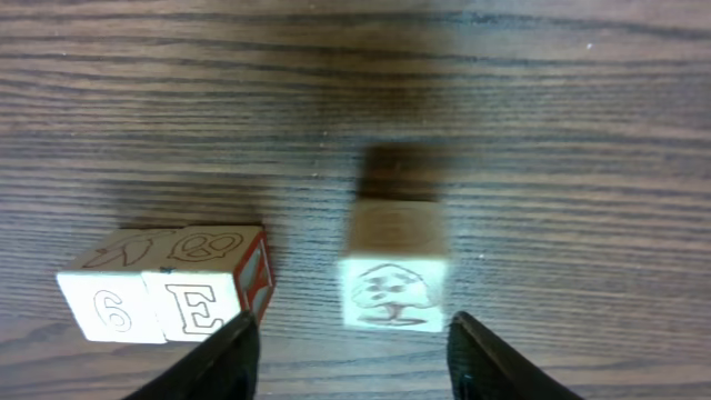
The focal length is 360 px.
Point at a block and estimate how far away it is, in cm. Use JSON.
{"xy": [393, 265], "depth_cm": 10.0}
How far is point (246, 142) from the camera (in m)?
0.121
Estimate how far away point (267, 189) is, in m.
0.127
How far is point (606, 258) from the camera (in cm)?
12.5
